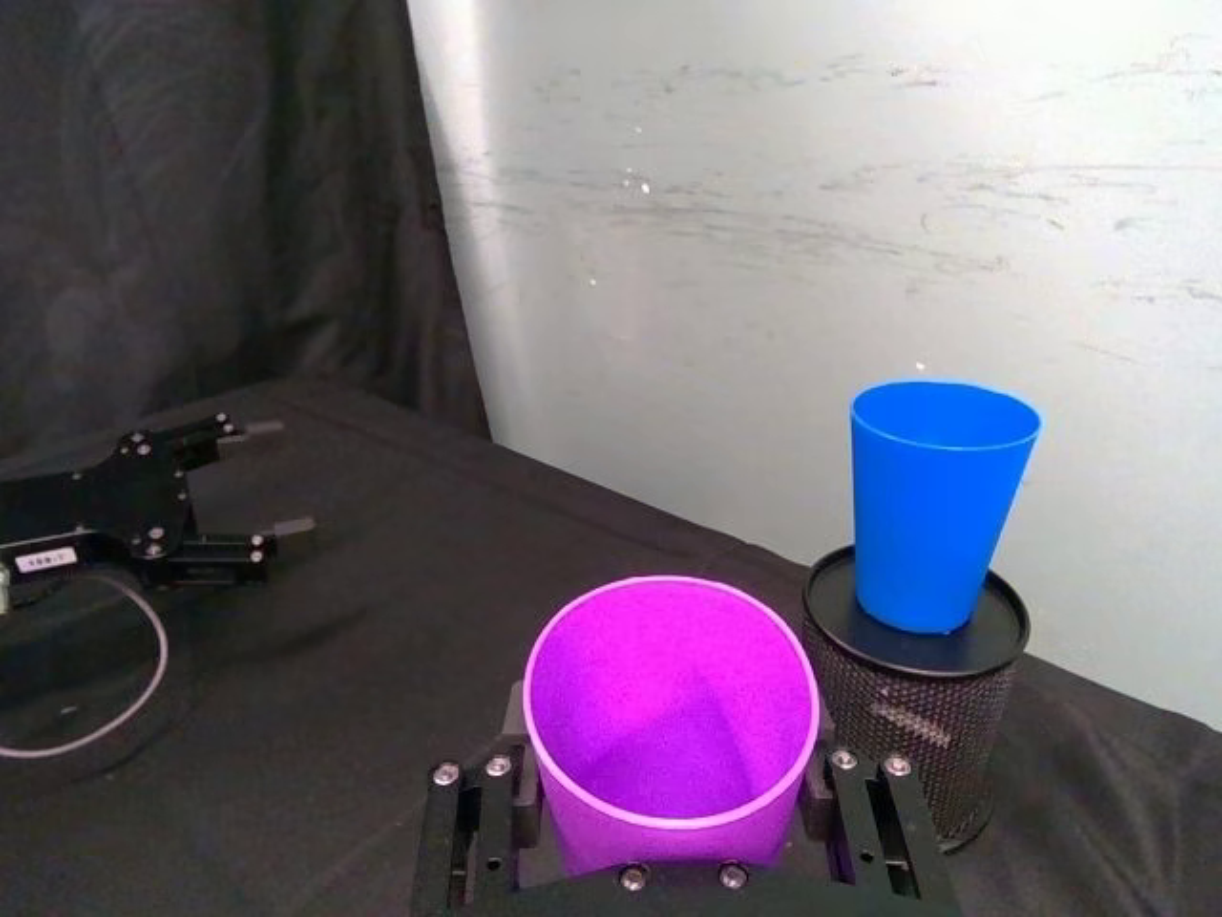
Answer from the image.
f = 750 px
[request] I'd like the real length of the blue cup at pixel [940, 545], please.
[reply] 9.4 cm.
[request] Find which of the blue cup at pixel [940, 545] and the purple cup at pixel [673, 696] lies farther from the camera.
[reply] The blue cup.
